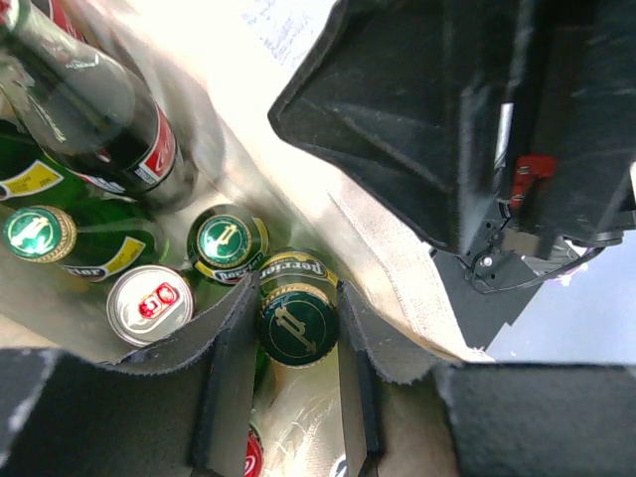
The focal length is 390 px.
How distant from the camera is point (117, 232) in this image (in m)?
0.256

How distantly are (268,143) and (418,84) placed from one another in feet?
0.357

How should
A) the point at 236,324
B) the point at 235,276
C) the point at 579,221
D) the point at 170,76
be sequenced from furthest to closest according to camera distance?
the point at 170,76
the point at 235,276
the point at 236,324
the point at 579,221

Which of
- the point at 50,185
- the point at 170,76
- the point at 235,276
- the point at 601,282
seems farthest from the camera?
the point at 601,282

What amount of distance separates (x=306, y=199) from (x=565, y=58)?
13.0cm

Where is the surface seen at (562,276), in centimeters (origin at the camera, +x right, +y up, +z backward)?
(29.1, -4.2, -45.5)

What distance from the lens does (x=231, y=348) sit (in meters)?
0.081

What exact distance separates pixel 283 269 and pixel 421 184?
0.063 meters

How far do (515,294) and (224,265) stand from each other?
365 millimetres

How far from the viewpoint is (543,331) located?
446 mm

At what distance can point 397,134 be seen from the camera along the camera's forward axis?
9.3cm

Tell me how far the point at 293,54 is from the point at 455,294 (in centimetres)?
31.0

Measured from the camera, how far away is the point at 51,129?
16.5cm

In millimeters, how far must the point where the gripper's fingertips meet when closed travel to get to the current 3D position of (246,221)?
75

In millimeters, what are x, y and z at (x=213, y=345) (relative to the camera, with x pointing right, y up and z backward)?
(-21, -21, -80)

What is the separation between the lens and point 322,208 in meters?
0.172

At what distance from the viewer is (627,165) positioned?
2.22 inches

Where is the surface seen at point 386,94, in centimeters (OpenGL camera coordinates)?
(1.6, 3.3, -8.9)

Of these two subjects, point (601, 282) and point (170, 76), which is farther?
point (601, 282)

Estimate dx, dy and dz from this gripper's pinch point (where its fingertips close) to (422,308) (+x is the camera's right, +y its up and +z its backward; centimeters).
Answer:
(4.8, -0.9, -0.4)

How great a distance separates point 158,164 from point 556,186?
22.0 cm

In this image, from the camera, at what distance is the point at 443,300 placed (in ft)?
0.487

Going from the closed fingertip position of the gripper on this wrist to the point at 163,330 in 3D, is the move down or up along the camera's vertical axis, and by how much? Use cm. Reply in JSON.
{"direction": "down", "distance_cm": 3.9}

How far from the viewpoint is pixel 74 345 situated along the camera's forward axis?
0.231 m

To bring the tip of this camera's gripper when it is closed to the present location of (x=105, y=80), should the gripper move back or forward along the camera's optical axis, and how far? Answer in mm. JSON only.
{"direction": "forward", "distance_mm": 20}

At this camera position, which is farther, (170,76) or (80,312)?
(80,312)

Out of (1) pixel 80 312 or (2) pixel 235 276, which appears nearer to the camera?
(2) pixel 235 276
